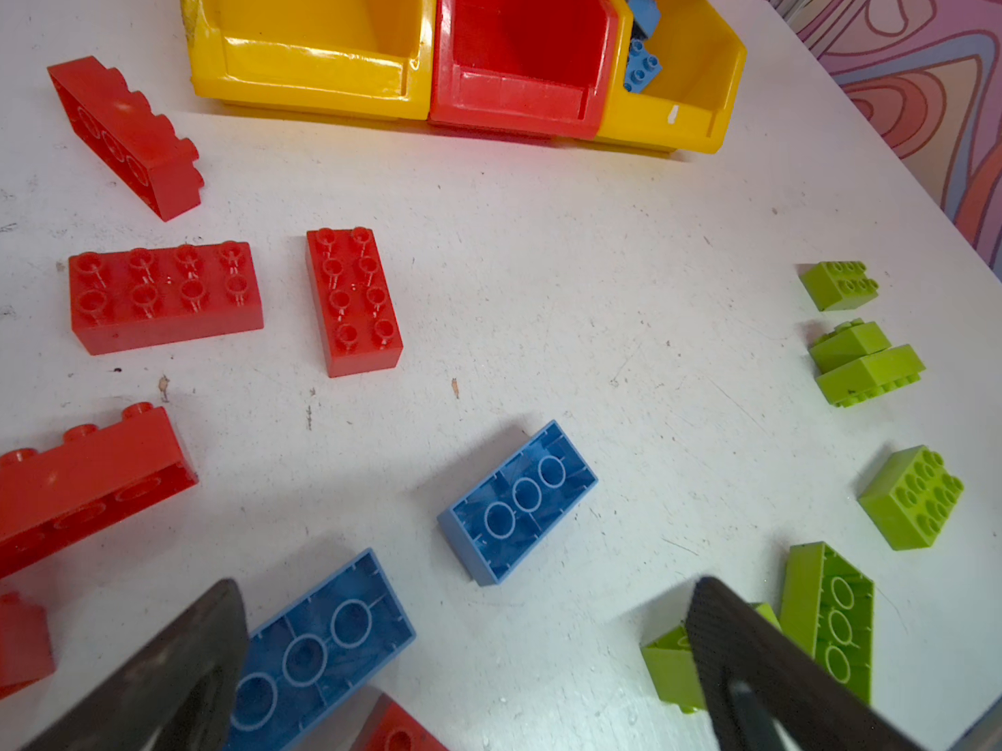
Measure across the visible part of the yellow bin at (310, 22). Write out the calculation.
Physical size ≈ 11.9 cm
Opposite edges: (186, 32), (433, 32)
Size in the image = 433 - 186 = 247 px
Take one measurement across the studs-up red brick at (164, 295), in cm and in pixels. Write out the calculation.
Physical size ≈ 3.6 cm
Opposite edges: (158, 249), (170, 341)
Size in the image = sqrt((170 - 158)^2 + (341 - 249)^2) = 93 px
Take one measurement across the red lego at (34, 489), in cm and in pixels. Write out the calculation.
Physical size ≈ 3.4 cm
Opposite edges: (16, 450), (62, 547)
Size in the image = sqrt((62 - 16)^2 + (547 - 450)^2) = 107 px
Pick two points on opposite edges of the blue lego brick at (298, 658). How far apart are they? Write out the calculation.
Physical size ≈ 3.3 cm
Opposite edges: (267, 623), (338, 704)
Size in the image = sqrt((338 - 267)^2 + (704 - 623)^2) = 108 px
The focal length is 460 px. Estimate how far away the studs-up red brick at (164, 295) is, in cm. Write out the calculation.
Distance = focal length * physical size / size in the image = 460 * 3.6 / 93 = 17.8 cm
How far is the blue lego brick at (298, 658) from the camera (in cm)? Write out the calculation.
Distance = focal length * physical size / size in the image = 460 * 3.3 / 108 = 14.1 cm
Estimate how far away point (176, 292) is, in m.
0.183
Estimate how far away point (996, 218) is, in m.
0.542
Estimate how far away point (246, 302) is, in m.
0.191
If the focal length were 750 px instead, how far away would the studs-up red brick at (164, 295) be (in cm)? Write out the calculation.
Distance = focal length * physical size / size in the image = 750 * 3.6 / 93 = 29.0 cm
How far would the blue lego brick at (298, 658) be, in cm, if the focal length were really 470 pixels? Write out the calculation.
Distance = focal length * physical size / size in the image = 470 * 3.3 / 108 = 14.4 cm
